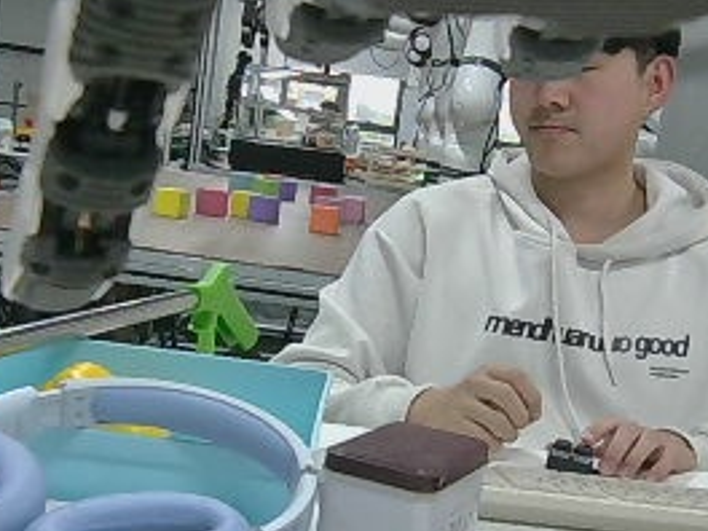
Query: Give me the depth of the surface at 76,352. Tell me briefly.
Result: About 90.4 centimetres from the camera.
Query: which is deeper the surface at 301,406 or the surface at 301,49
Tell me briefly.
Result: The surface at 301,406, by depth.
Query: How far into the scene is the surface at 293,486, counting from the camera? Tell me briefly.
Result: Maybe 62.0 centimetres.
Query: Is the distance from the camera to the surface at 620,510 smaller than the distance from the camera to the surface at 95,194? Write 1 for yes and 0 for no.
Result: 0
Query: So how far away from us is the surface at 521,518 in this picture? Tell me briefly.
Result: The camera is 92.9 centimetres from the surface at 521,518.
Query: The surface at 293,486 to the surface at 95,194, how far? Tell me briefly.
Result: That's roughly 47.0 centimetres.
